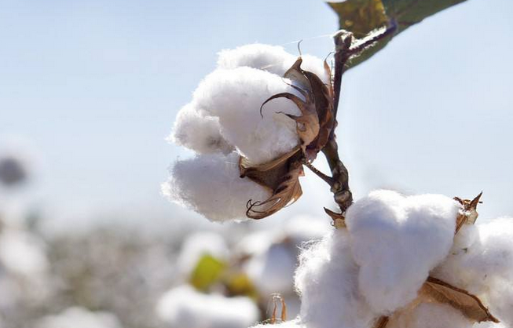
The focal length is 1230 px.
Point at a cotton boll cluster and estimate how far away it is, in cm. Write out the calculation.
Position in the image: (235, 130)
Endpoints: (194, 209), (277, 47)
Span in pixels = sqrt((277 - 194)**2 + (209 - 47)**2) = 182 px
Actual span ~ 6.6 cm
Depth = focal length * actual span / span in pixels = 1230 * 6.6 / 182 = 44.6 cm
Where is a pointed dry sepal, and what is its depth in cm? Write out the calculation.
Position in the image: (310, 108)
Endpoints: (300, 57), (314, 158)
Span in pixels = sqrt((314 - 300)**2 + (158 - 57)**2) = 102 px
Actual span ~ 3.7 cm
Depth = focal length * actual span / span in pixels = 1230 * 3.7 / 102 = 44.6 cm
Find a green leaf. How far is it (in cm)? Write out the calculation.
Position in the image: (207, 272)
Endpoints: (193, 286), (219, 260)
Span in pixels = sqrt((219 - 193)**2 + (286 - 260)**2) = 37 px
Actual span ~ 3.3 cm
Depth = focal length * actual span / span in pixels = 1230 * 3.3 / 37 = 109.7 cm
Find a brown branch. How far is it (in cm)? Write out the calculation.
Position in the image: (331, 143)
Endpoints: (341, 214), (352, 34)
Span in pixels = sqrt((352 - 341)**2 + (214 - 34)**2) = 180 px
Actual span ~ 6.6 cm
Depth = focal length * actual span / span in pixels = 1230 * 6.6 / 180 = 45.1 cm
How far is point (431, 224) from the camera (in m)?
0.409
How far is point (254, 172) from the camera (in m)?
0.440
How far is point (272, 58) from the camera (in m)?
0.454
